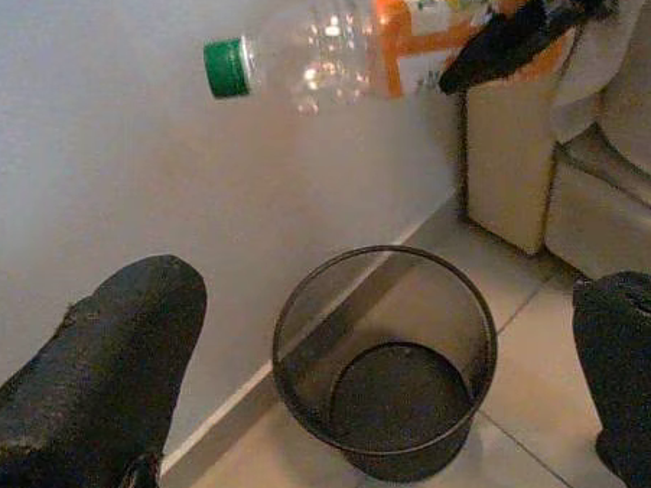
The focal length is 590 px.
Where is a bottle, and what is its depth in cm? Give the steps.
Pixel: (332, 49)
Edge pixels: (208, 75), (485, 22)
Span in the image = sqrt((485 - 208)^2 + (75 - 22)^2) = 282 px
Actual span: about 14.1 cm
Depth = focal length * actual span / span in the image = 590 * 14.1 / 282 = 29.5 cm
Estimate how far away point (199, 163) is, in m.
0.54
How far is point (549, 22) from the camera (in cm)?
27.1
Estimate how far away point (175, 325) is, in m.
0.09
